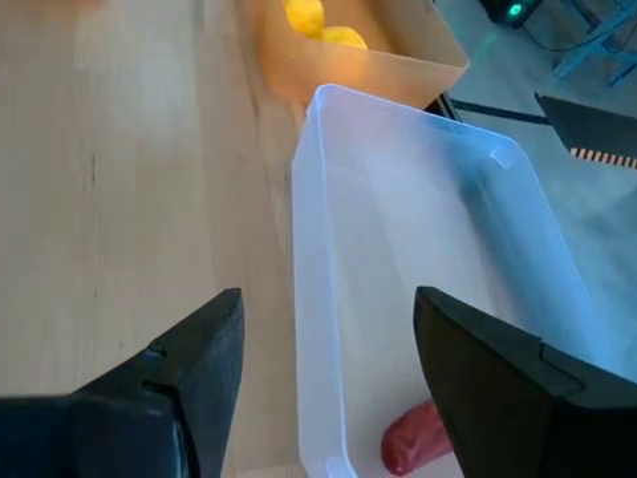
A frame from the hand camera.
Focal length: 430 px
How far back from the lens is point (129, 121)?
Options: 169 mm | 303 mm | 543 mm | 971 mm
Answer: 303 mm
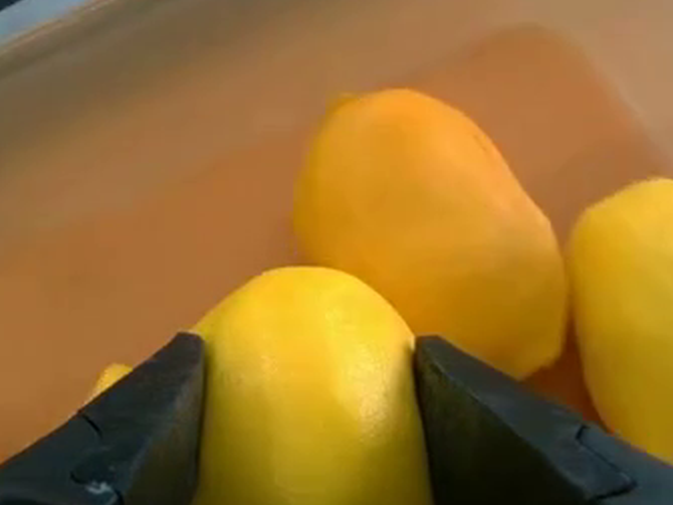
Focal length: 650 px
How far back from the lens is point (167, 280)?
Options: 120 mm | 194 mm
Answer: 194 mm
